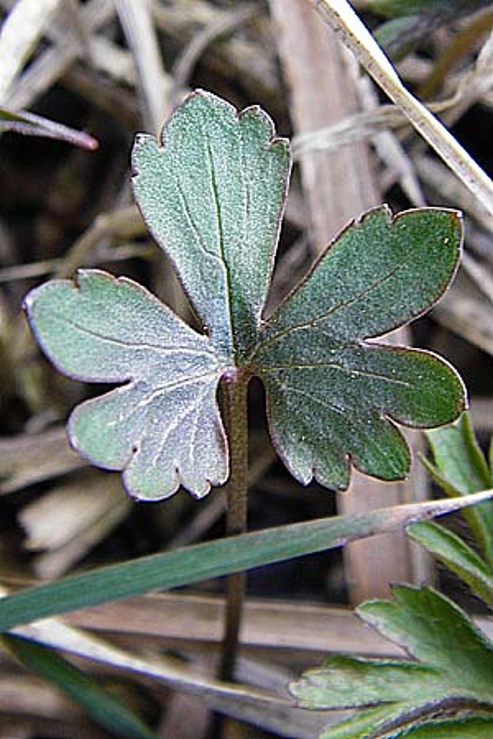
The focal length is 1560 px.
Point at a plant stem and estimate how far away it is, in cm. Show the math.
Location: (235, 511)
Edge pixels: (229, 679), (239, 373)
Size in pixels = sqrt((239 - 229)^2 + (679 - 373)^2) = 306 px
Physical size: about 2.1 cm
Depth = focal length * physical size / size in pixels = 1560 * 2.1 / 306 = 10.7 cm
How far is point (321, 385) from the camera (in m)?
0.101
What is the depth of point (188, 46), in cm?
15.0
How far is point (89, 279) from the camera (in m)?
0.098
